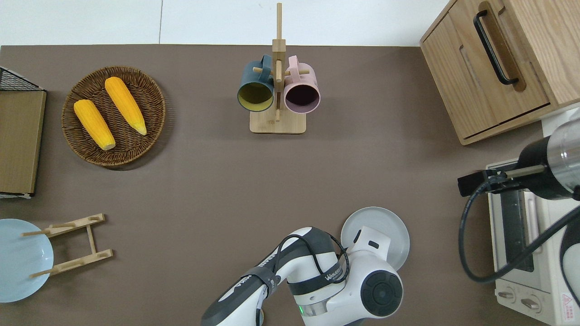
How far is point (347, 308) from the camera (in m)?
0.492
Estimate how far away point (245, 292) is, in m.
0.440
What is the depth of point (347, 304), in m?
0.491
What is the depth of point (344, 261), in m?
0.612
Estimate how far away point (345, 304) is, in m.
0.492
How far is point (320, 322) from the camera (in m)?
0.508
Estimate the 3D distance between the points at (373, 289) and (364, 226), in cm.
18.0
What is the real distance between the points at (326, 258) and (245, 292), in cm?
15.3
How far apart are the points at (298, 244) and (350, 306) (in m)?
0.123
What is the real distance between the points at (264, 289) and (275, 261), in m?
0.046
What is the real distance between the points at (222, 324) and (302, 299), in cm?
15.9
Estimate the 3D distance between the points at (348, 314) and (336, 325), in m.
0.031
